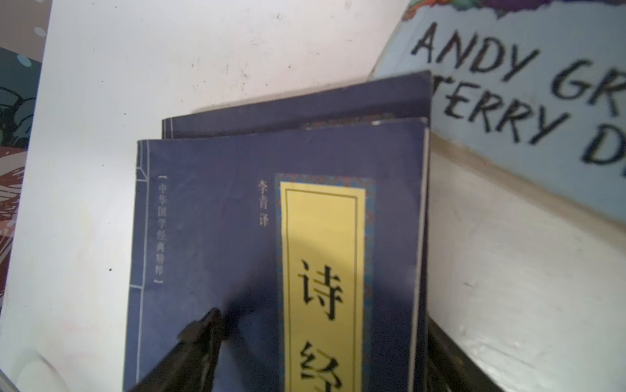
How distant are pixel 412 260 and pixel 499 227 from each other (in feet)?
0.14

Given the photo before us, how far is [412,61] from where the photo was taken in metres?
0.09

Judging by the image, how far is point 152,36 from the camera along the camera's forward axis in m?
0.14

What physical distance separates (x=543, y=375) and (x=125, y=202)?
23.2cm

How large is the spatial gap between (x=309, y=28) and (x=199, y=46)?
2.71 inches

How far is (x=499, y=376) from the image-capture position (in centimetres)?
8.4

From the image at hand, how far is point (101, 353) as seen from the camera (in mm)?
161

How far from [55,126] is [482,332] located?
30.9cm

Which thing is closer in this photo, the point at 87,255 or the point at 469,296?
the point at 469,296

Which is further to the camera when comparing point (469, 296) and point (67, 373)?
point (67, 373)

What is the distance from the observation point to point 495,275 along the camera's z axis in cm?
8.4

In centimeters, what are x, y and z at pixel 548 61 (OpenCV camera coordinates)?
(8.1, -4.2, 7.4)

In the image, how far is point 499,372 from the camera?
84 mm

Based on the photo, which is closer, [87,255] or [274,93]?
[274,93]

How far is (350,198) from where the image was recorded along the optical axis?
7.4 centimetres

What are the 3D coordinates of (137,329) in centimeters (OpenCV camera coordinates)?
(-9.7, 7.1, 12.1)

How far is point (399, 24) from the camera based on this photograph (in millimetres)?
93
